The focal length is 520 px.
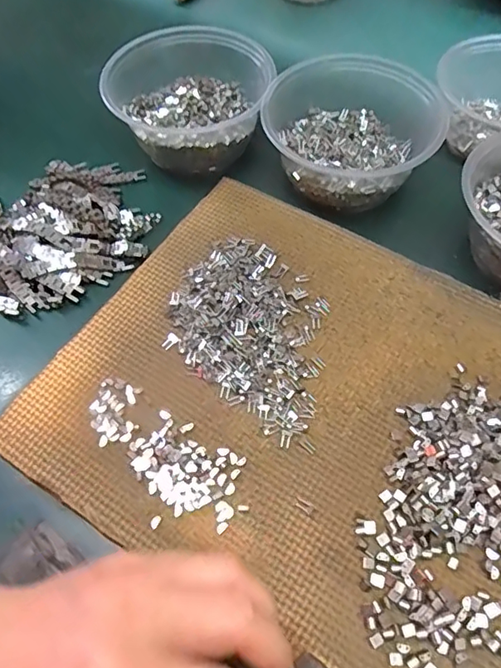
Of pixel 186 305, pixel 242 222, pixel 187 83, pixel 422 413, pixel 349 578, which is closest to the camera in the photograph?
pixel 349 578

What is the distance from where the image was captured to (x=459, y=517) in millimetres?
282

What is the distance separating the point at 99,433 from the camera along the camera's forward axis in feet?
1.028

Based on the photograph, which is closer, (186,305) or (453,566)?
(453,566)

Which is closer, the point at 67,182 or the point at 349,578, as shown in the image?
the point at 349,578

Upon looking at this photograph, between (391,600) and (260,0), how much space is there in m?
0.637

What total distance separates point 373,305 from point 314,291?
42mm

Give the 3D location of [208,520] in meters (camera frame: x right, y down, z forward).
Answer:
(-0.023, 0.103, 0.288)

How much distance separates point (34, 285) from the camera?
0.369m

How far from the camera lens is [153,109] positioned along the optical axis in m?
0.452

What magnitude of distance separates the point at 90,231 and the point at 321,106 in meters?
0.216

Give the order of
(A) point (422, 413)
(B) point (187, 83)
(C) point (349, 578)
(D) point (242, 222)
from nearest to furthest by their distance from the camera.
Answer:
(C) point (349, 578), (A) point (422, 413), (D) point (242, 222), (B) point (187, 83)

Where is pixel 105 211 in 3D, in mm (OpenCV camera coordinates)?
(-111, -94, 398)

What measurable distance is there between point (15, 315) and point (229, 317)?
0.502 ft

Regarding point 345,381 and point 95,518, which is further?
point 345,381

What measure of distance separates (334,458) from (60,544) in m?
0.162

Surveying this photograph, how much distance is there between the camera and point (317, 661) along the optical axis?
0.253 m

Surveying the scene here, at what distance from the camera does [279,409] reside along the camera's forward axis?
31.9cm

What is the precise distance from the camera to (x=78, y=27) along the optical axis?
604 mm

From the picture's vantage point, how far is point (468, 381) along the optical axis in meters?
0.328

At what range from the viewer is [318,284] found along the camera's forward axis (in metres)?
0.369

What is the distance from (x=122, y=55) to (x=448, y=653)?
45.9 centimetres

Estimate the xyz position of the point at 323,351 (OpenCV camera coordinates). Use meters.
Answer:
(0.048, 0.012, 0.342)
